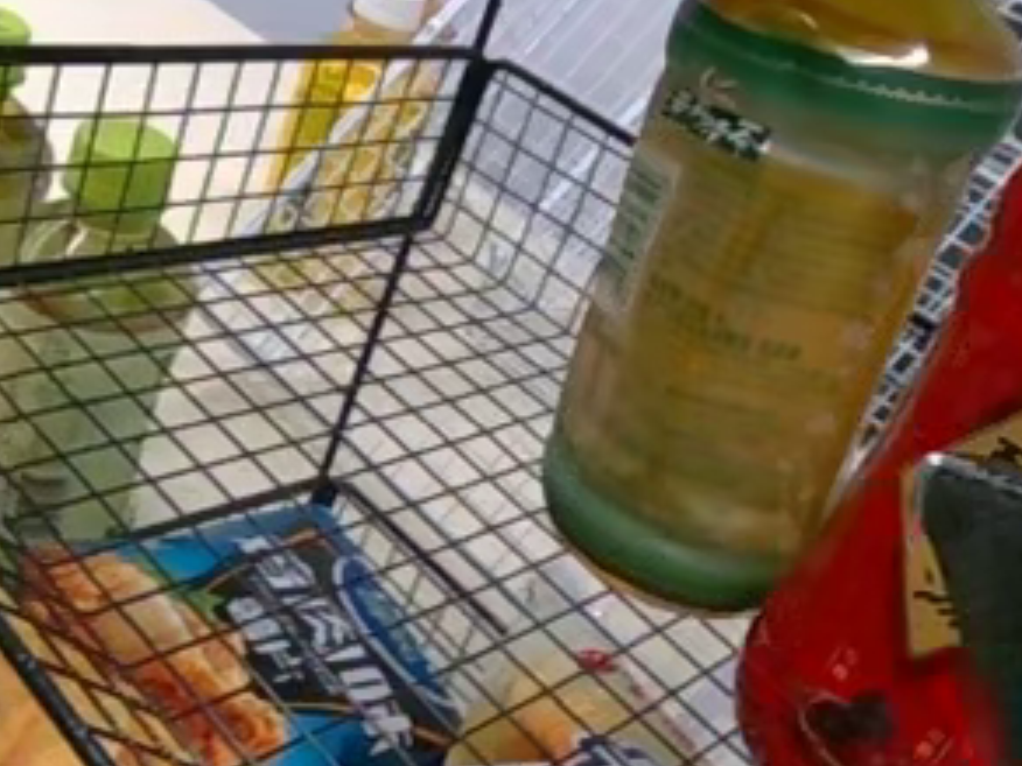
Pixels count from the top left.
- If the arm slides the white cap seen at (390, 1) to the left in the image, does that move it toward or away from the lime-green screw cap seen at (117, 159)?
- Toward.
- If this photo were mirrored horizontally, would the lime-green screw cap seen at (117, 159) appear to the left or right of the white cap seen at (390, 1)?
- Right.
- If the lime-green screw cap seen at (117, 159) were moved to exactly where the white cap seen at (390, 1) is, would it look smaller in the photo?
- Yes.
